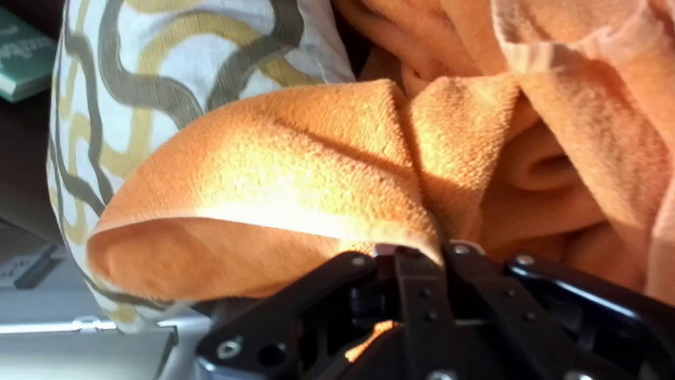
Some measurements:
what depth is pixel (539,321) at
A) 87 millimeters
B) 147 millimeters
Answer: A
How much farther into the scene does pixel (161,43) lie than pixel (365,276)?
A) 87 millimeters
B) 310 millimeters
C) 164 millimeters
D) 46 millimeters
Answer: C
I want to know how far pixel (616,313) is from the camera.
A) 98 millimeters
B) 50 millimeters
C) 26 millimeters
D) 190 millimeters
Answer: A
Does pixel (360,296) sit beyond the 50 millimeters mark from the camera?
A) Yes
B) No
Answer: A
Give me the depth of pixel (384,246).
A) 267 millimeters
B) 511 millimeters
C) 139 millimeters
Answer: C
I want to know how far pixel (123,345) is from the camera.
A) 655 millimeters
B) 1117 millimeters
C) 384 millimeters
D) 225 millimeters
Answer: A
